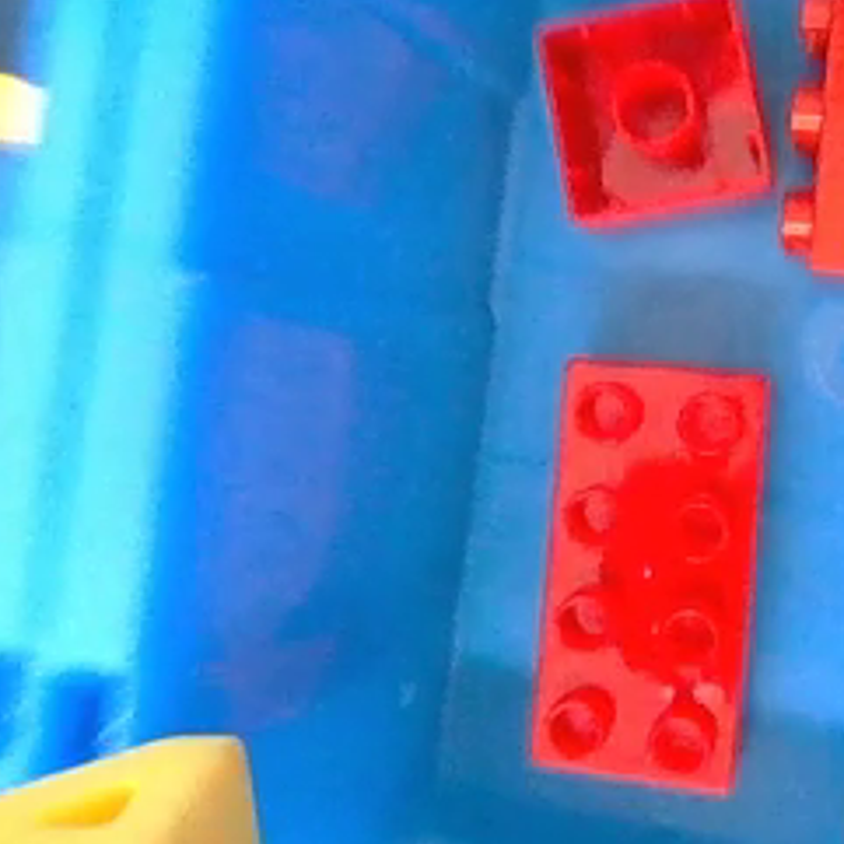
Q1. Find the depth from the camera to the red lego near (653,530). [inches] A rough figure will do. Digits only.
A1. 8

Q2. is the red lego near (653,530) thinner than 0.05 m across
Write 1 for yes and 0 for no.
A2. 1

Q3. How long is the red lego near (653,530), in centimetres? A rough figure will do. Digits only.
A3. 6

